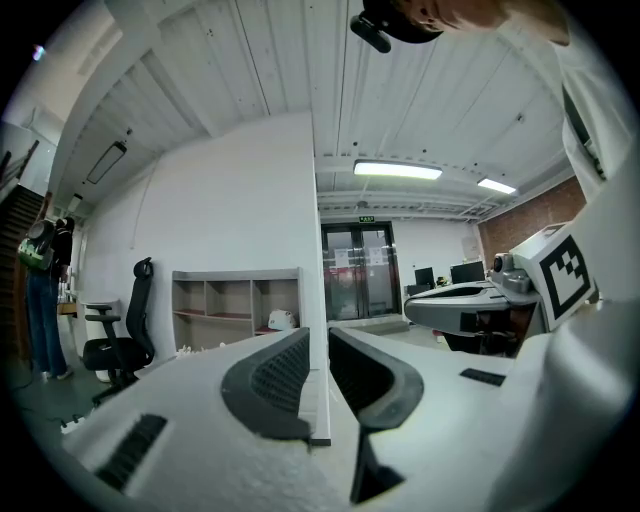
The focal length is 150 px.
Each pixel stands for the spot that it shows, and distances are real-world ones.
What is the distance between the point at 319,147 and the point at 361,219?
1.717m

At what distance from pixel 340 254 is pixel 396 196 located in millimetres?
1782

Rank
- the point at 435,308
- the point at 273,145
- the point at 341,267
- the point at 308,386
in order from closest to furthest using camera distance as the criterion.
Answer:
the point at 435,308, the point at 308,386, the point at 273,145, the point at 341,267

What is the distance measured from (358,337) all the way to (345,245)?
3.618m

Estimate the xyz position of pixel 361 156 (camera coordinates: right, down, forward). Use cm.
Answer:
(57.3, -139.1, 187.7)

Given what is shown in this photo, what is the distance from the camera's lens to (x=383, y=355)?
0.210 ft

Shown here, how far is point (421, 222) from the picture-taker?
361.1 cm

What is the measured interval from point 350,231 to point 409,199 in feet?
5.106

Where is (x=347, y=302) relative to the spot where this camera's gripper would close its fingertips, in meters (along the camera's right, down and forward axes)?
(0.614, 1.062, 3.302)

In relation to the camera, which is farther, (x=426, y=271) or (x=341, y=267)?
(x=341, y=267)

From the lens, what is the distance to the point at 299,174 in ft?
3.283

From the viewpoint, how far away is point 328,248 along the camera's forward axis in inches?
143.26

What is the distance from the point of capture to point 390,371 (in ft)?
0.167

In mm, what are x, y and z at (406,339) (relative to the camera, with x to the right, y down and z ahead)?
(1640, 1626, 2451)

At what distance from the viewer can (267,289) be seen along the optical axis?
2.798 feet

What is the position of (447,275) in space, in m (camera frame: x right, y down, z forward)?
(3.360, 0.549, 3.310)

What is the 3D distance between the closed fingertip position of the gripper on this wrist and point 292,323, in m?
0.729

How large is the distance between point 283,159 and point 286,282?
3.010 feet

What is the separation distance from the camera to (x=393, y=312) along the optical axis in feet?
10.968

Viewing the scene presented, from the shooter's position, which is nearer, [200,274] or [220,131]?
[200,274]

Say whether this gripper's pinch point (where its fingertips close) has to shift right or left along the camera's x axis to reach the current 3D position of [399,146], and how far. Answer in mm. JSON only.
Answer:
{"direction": "right", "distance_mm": 1052}

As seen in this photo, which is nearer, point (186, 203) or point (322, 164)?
point (186, 203)

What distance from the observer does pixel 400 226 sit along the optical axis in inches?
142.51

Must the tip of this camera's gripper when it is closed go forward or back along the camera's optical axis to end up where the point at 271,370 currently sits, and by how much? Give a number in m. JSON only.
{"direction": "back", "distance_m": 0.050}

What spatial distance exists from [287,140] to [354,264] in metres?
2.962

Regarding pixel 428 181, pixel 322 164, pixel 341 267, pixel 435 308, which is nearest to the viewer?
pixel 435 308

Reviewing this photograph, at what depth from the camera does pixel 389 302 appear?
11.116ft
